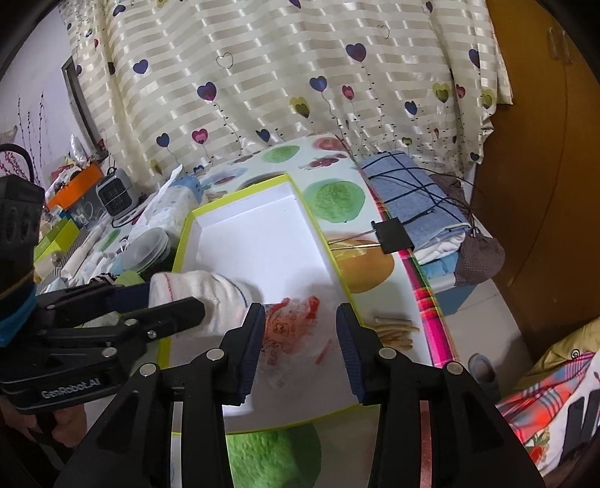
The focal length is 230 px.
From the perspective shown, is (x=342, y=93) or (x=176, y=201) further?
(x=342, y=93)

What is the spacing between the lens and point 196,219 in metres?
0.306

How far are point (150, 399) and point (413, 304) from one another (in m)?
0.176

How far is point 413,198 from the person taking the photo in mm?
533

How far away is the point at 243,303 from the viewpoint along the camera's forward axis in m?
0.168

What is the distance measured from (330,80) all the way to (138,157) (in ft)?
2.112

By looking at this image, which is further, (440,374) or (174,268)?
(174,268)

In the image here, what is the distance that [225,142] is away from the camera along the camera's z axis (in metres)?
0.636

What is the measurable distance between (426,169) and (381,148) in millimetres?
163

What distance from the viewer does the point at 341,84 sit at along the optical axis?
52.6 centimetres

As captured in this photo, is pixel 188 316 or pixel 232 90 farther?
pixel 232 90

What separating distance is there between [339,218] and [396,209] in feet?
1.123

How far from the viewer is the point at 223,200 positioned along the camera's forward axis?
30.2 cm

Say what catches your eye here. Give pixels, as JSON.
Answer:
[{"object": "clear red-printed plastic packet", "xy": [296, 330]}]

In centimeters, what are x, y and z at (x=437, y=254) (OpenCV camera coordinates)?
(34.4, 0.7, 49.8)

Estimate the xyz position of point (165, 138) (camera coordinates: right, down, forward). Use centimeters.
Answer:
(-40.9, -34.7, 56.0)

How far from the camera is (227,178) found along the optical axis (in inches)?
17.72

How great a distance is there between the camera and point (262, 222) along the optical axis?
0.946 ft
